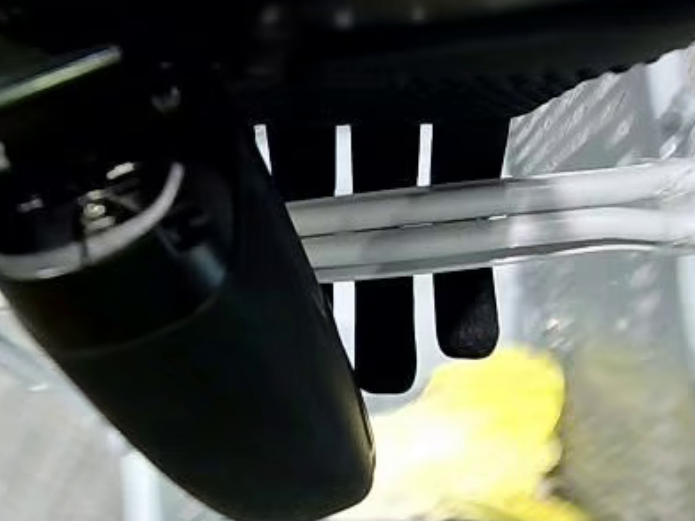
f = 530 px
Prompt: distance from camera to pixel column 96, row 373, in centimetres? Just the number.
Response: 6.4

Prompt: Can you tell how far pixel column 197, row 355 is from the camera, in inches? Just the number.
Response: 2.6

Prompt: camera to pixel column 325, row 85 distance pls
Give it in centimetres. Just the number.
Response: 6.2

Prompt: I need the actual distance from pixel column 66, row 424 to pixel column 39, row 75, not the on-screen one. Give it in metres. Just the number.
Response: 0.675

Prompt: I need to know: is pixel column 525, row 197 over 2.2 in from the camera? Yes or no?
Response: yes

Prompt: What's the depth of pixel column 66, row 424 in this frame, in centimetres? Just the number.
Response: 62.0

